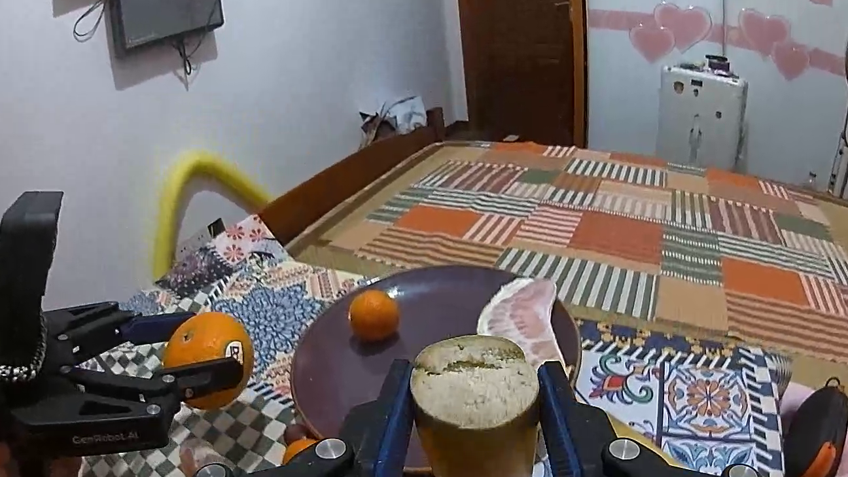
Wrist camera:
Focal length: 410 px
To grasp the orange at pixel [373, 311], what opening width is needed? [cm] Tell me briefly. Just about 3.6 cm.
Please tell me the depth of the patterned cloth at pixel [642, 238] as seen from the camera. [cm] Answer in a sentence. It's roughly 76.1 cm from the lens.
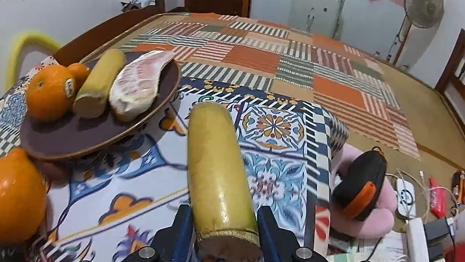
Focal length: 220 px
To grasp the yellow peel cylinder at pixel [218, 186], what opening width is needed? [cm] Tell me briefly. Just about 3.4 cm.
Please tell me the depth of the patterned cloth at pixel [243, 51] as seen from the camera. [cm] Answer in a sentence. It's roughly 71.7 cm from the lens.
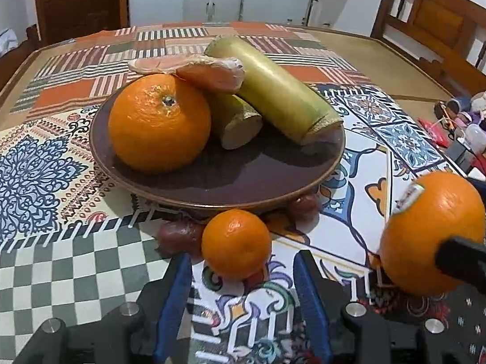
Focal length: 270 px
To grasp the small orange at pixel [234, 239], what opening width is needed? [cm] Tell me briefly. Just about 3.2 cm.
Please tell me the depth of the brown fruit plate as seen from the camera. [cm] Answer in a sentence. It's roughly 17.8 cm from the lens.
